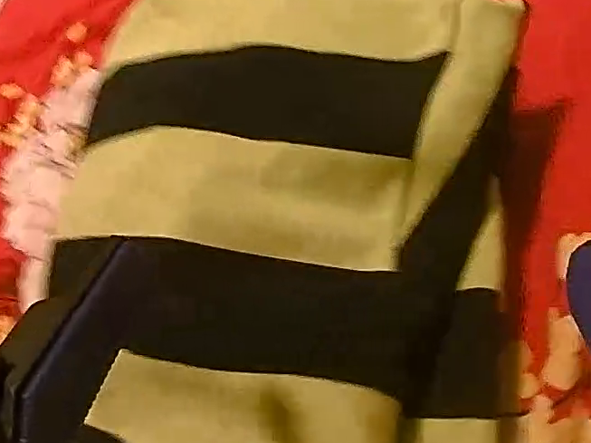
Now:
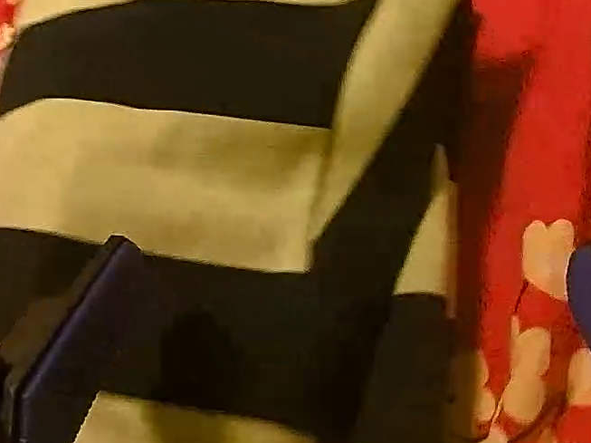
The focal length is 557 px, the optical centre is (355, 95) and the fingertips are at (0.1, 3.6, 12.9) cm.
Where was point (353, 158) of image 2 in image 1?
[428, 183]
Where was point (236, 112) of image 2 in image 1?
[333, 145]
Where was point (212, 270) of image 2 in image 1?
[313, 269]
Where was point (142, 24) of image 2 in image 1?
[241, 69]
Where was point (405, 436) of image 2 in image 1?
[469, 405]
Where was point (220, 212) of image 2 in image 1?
[319, 224]
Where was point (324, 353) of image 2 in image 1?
[405, 335]
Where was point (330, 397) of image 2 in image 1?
[409, 370]
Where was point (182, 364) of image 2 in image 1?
[289, 349]
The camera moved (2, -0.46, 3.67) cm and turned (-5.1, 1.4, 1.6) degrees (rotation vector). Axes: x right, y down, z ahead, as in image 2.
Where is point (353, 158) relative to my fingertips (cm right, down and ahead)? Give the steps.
Match in image 1: (428, 183)
Lens distortion: small
Without the rotation = (428, 183) rotated by (5.1, -1.4, -1.6) degrees = (415, 131)
Disparity in x = 415 - 353 = 62 px
Pixels from centre = 415 - 355 = 60 px
Depth = (focal length * move right - pixels from centre * move ahead) / disparity = (557 * 2 - 60 * 3.67) / 62 = (1114 - 220.2) / 62 = 893.8 / 62 = 14.4 cm
Right of the camera = (x - centre x) * depth / focal length = (353 - 355) * 14.4 / 557 = -0.1 cm
Down from the camera = (y - centre y) * depth / focal length = (158 - 95) * 14.4 / 557 = 1.6 cm
From the fingertips = (right, down, depth) - fingertips = (-0.1, 1.6, 14.4) - (0.1, 3.6, 12.9) = (-0.2, -2.0, 1.5) cm
If I closed now, would that point be between the fingertips? no
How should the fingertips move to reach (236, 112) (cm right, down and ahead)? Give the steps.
Match in image 1: (333, 145)
Lens distortion: small
Without the rotation = (333, 145) rotated by (5.1, -1.4, -1.6) degrees = (320, 96)
Disparity in x = 320 - 236 = 84 px
Pixels from centre = 320 - 355 = -35 px
Depth = (focal length * move right - pixels from centre * move ahead) / disparity = (557 * 2 - (-35) * 3.67) / 84 = (1114 - (-128.45)) / 84 = 1242.45 / 84 = 14.8 cm
Right of the camera = (x - centre x) * depth / focal length = (236 - 355) * 14.8 / 557 = -3.2 cm
Down from the camera = (y - centre y) * depth / focal length = (112 - 95) * 14.8 / 557 = 0.5 cm
From the fingertips = (right, down, depth) - fingertips = (-3.2, 0.5, 14.8) - (0.1, 3.6, 12.9) = (-3.3, -3.1, 1.9) cm
If I closed now, would that point be between the fingertips? no
